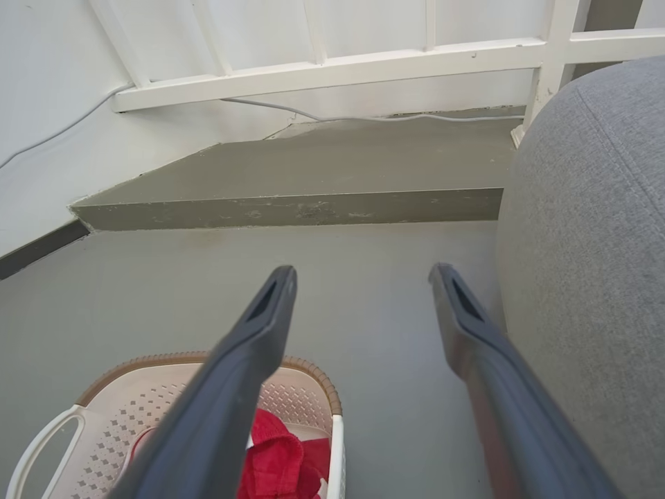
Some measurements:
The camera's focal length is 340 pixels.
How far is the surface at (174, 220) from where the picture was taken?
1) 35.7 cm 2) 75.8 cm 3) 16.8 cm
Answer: 2) 75.8 cm
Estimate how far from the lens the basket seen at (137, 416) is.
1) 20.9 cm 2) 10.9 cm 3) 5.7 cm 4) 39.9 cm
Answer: 4) 39.9 cm
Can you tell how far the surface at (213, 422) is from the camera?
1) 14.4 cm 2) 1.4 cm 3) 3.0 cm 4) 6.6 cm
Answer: 4) 6.6 cm
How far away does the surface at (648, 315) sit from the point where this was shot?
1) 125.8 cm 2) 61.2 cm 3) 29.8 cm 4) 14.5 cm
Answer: 4) 14.5 cm
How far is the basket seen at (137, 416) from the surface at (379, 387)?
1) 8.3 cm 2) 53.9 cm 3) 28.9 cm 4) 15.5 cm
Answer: 3) 28.9 cm
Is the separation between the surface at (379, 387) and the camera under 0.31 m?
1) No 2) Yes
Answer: 1) No
